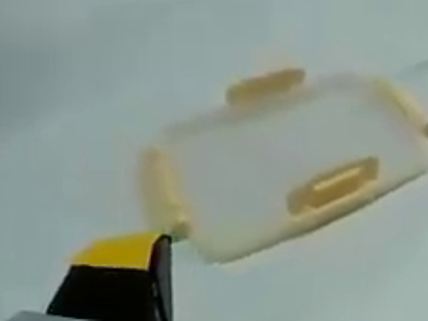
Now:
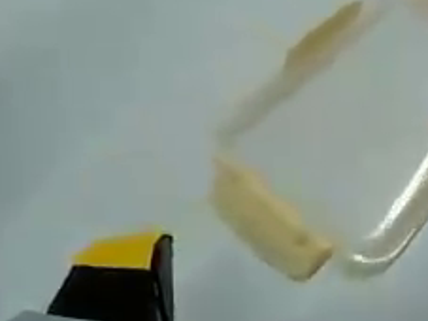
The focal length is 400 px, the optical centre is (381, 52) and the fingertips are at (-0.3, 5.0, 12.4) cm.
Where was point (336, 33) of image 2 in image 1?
[275, 92]
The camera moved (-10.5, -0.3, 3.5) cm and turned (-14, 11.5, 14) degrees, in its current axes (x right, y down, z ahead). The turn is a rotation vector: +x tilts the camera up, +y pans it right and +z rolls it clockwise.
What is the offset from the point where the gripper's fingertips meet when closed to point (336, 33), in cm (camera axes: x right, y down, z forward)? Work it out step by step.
In image 1: (275, 92)
Lens distortion: small
Without the rotation = (275, 92) rotated by (14, -11.5, -14) degrees = (186, 31)
Disparity in x = 186 - 336 = -150 px
Pixels from centre = 186 - 381 = -195 px
Depth = (focal length * move right - pixels from centre * move ahead) / disparity = (400 * (-10.5) - (-195) * 3.5) / (-150) = (-4200 - (-682.5)) / (-150) = -3517.5 / (-150) = 23.4 cm
Right of the camera = (x - centre x) * depth / focal length = (336 - 381) * 23.4 / 400 = -2.6 cm
Down from the camera = (y - centre y) * depth / focal length = (33 - 52) * 23.4 / 400 = -1.1 cm
From the fingertips = (right, down, depth) - fingertips = (-2.6, -1.1, 23.4) - (-0.3, 5.0, 12.4) = (-2.3, -6.1, 11.0) cm
Would the fingertips close on that exact spot? no
